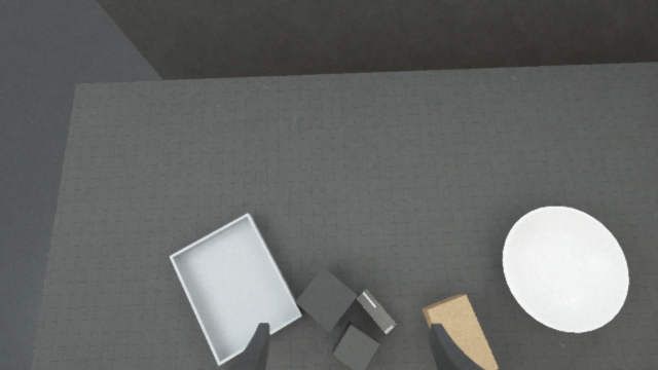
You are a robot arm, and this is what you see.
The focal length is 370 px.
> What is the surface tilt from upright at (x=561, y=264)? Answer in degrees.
90°
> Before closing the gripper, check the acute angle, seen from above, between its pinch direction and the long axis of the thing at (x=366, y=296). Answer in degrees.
49°
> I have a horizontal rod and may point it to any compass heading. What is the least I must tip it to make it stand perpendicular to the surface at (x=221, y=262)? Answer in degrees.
90°
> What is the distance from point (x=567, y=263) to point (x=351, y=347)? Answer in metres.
0.307 m
